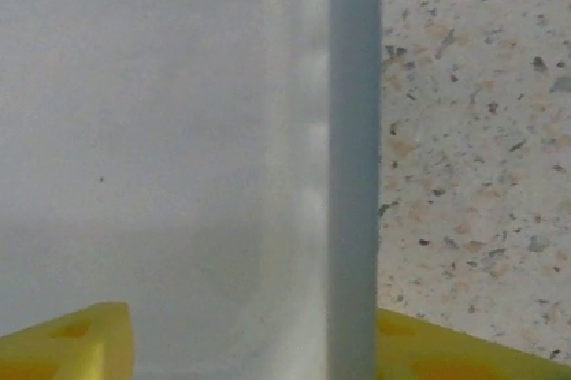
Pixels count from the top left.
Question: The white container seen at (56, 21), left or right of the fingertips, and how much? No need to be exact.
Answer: 4 cm left.

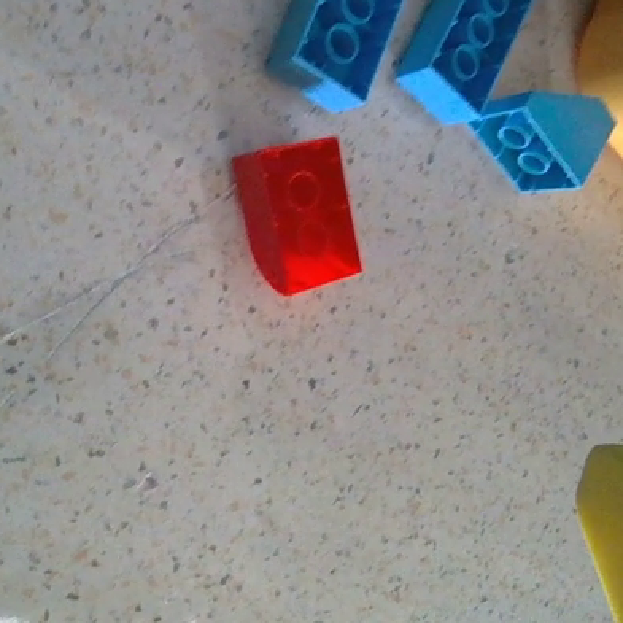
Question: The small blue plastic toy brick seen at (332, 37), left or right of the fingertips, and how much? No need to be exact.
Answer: 2 cm right.

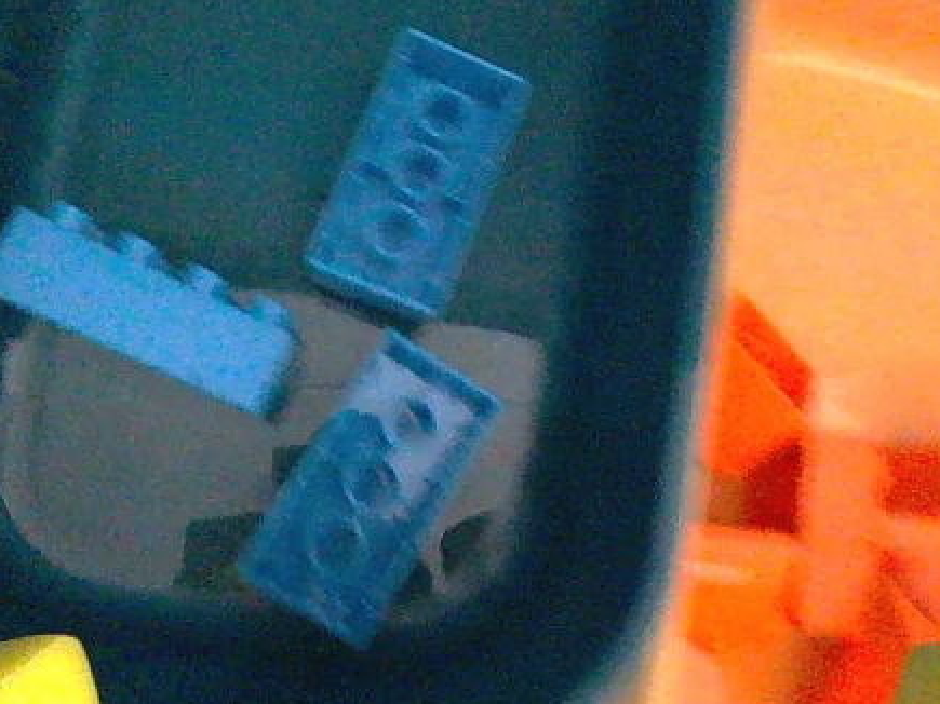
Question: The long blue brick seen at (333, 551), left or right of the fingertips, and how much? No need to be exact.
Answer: 4 cm left.

